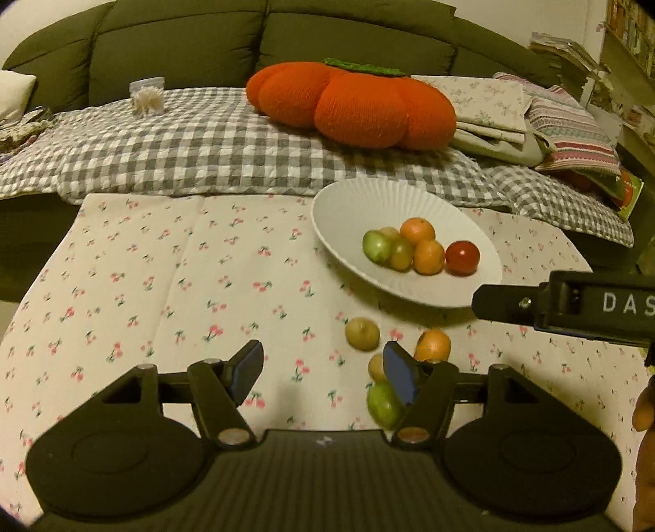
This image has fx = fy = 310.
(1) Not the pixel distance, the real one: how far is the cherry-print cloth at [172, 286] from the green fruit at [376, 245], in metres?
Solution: 0.191 m
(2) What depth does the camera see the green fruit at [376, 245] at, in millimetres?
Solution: 277 mm
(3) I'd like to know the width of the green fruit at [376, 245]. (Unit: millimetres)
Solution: 27 mm
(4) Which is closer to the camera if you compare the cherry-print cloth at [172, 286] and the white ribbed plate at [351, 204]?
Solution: the cherry-print cloth
